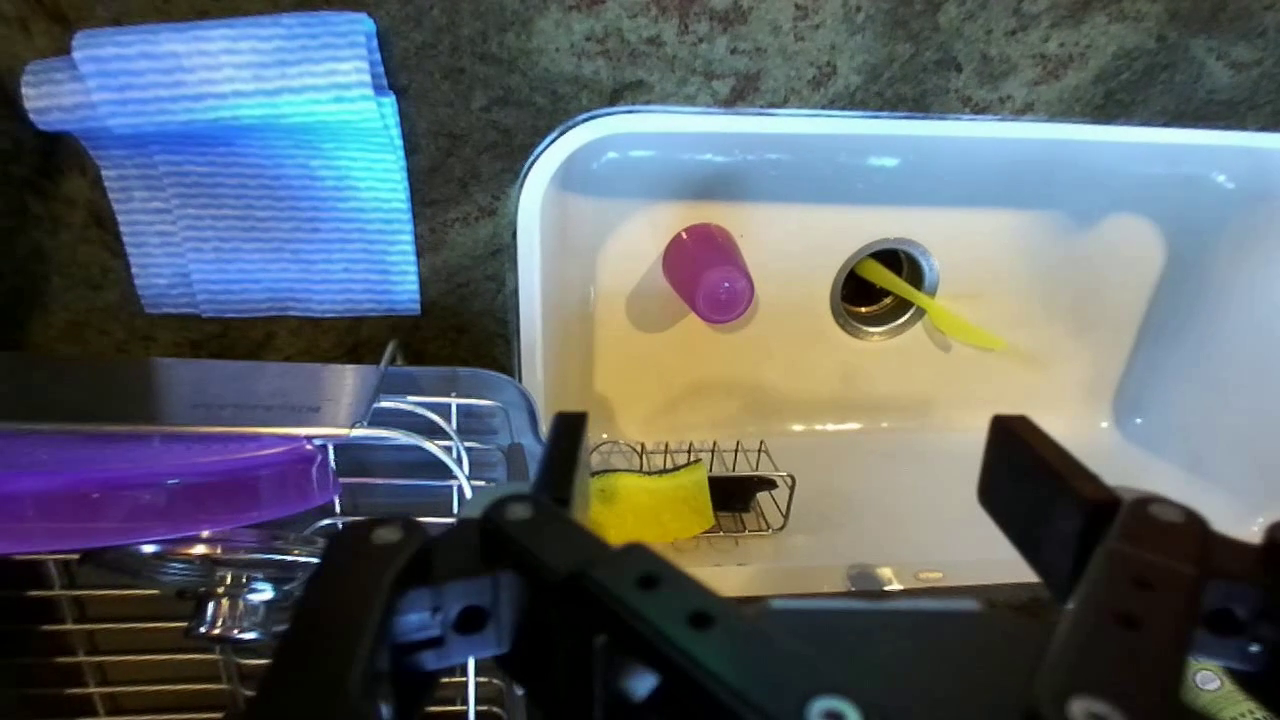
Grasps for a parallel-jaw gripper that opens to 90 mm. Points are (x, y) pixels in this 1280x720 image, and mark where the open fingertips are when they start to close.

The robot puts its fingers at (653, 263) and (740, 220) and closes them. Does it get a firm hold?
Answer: No

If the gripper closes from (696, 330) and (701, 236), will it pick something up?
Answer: Yes

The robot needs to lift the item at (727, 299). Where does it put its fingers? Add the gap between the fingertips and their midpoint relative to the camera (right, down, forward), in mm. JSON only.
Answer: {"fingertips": [[674, 304], [751, 253]], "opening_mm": 81, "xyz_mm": [59, -74, 650]}

